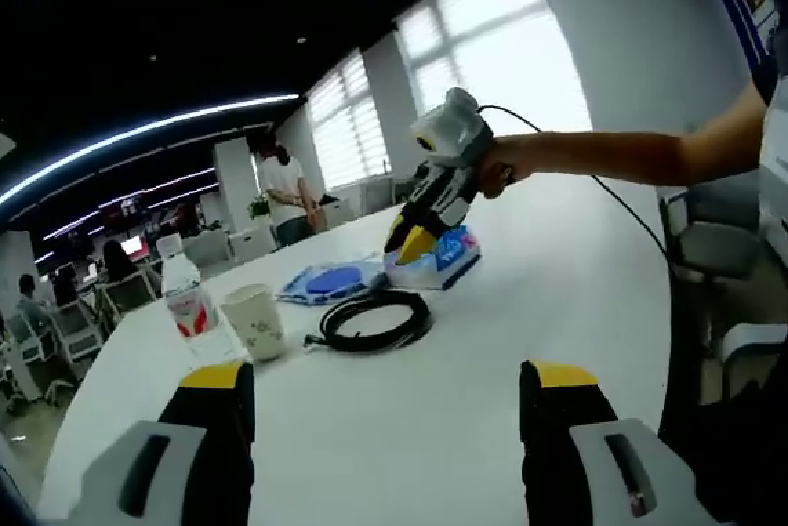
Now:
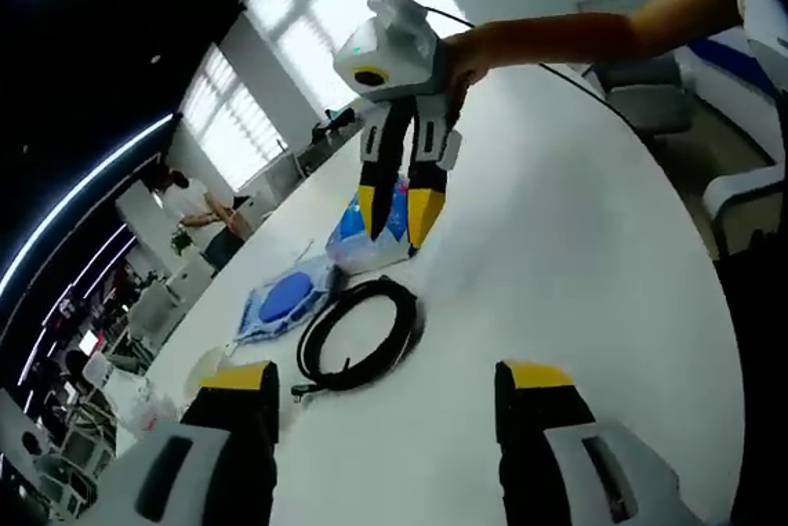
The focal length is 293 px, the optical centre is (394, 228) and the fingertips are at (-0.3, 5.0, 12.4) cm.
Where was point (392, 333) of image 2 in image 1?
[399, 327]
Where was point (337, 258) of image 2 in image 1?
[387, 269]
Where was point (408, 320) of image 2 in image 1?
[416, 323]
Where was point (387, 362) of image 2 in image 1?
[386, 343]
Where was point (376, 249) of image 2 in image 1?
[414, 271]
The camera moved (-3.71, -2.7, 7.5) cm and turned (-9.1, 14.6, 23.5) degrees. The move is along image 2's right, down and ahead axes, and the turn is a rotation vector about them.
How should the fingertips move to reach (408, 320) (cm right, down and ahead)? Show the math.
Match in image 1: (416, 323)
Lens distortion: small
Corrected for the turn = (416, 323) rotated by (9.1, -14.6, -23.5) degrees = (369, 274)
Shift in y = 274 - 320 = -46 px
Pixels from centre = 274 - 228 = 46 px
Depth = (focal length · move down - pixels from centre · move ahead) / shift = (293 · (-2.7) - 46 · 7.5) / (-46) = (-791.1 - 345) / (-46) = -1136.1 / (-46) = 24.7 cm
Right of the camera ≈ 1.2 cm
Down from the camera ≈ 8.0 cm
Offset = (right, down, depth) - fingertips = (1.2, 8.0, 24.7) - (-0.3, 5.0, 12.4) = (1.5, 3.0, 12.3) cm
Would the fingertips close on that exact spot? no
